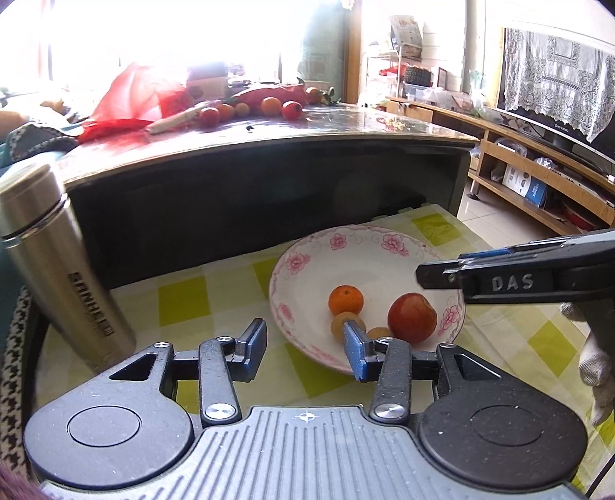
pixel [363, 42] vs pixel [365, 128] closest: pixel [365, 128]
pixel [464, 338] depth (cm): 24.0
distance from camera to pixel [379, 78] (cm): 182.0
